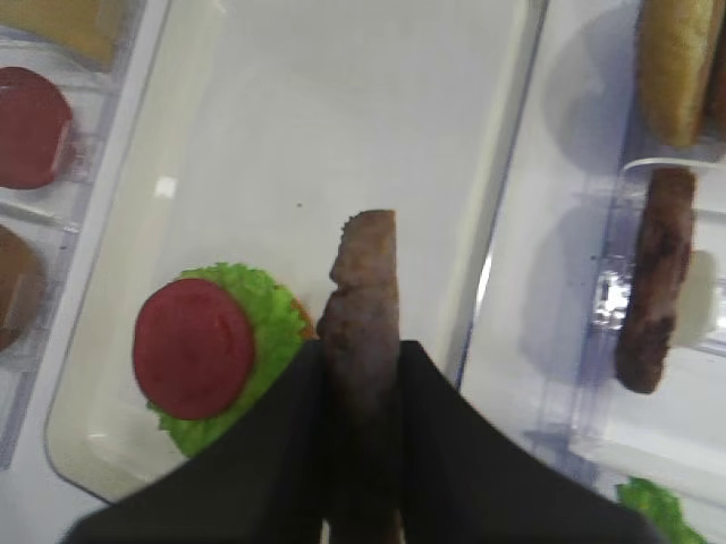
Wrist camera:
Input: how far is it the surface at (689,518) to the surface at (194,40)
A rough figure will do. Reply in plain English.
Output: distance from the surface at (689,518) to the surface at (194,40) is roughly 41 centimetres
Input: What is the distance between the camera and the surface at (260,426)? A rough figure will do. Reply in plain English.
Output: The surface at (260,426) sits 8 centimetres from the camera.
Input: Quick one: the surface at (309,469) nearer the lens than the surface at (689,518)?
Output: yep
